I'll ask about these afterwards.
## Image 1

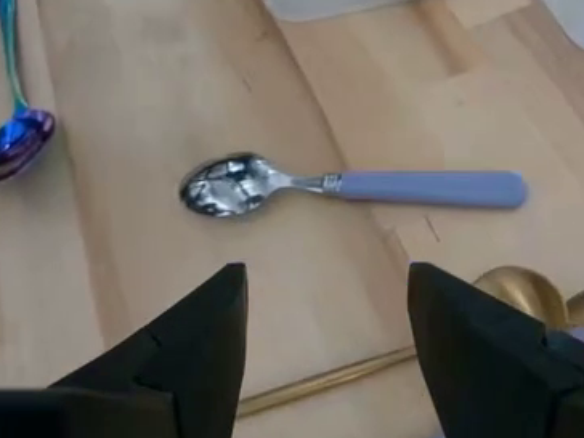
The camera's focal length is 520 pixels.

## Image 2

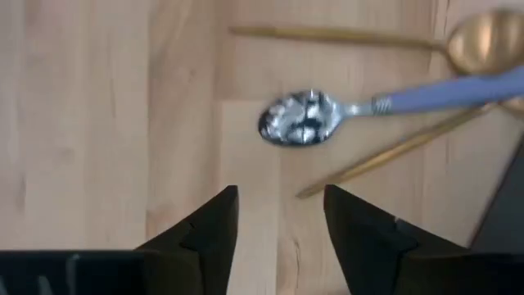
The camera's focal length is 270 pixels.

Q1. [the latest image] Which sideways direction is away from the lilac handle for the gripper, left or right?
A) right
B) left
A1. B)

